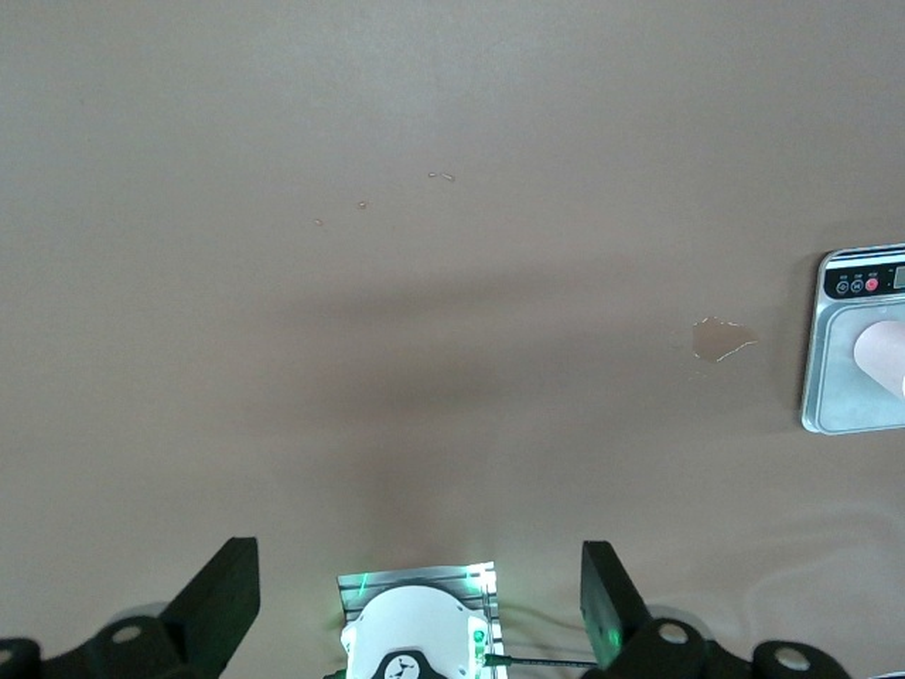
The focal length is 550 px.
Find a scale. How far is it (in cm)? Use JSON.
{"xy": [856, 357], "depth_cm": 54.9}
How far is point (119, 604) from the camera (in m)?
0.683
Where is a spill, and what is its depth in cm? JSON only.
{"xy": [717, 340], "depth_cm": 58.2}
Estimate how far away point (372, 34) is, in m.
0.475
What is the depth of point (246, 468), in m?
0.621
